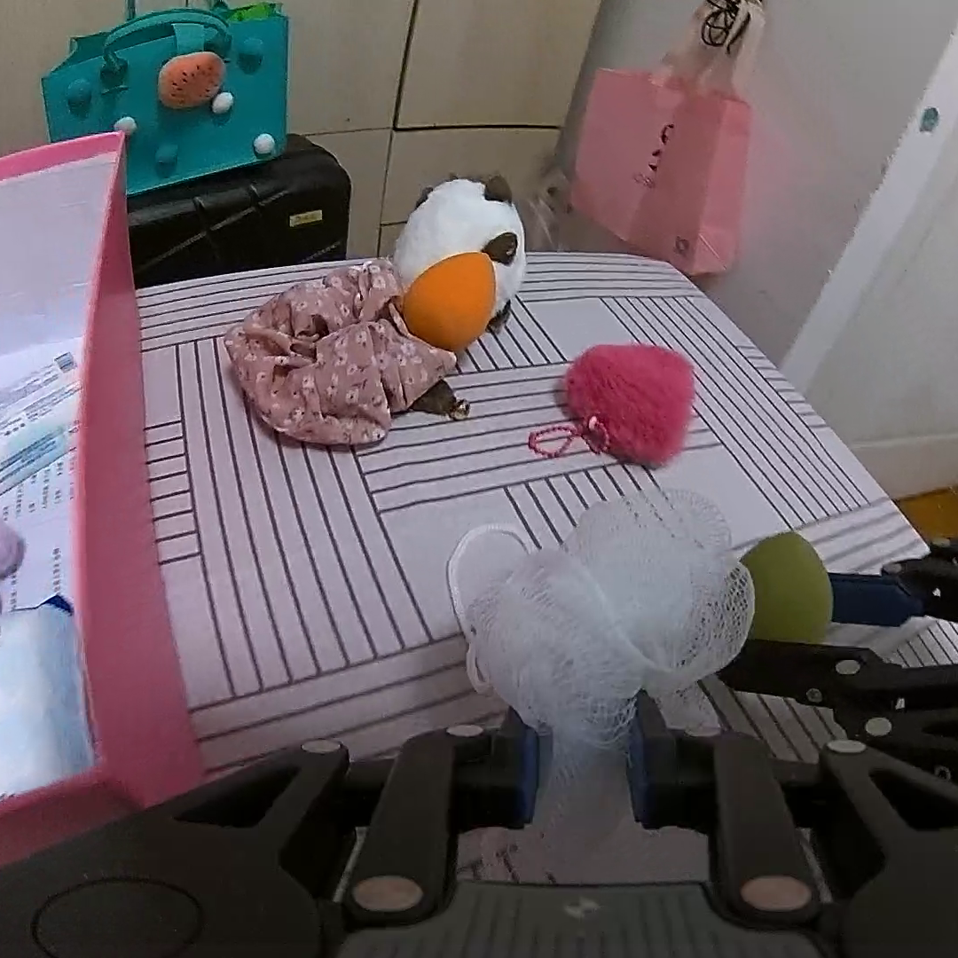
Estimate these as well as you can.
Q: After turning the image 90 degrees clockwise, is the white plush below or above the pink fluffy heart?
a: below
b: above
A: b
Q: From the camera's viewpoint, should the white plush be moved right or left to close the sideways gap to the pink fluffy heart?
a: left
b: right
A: b
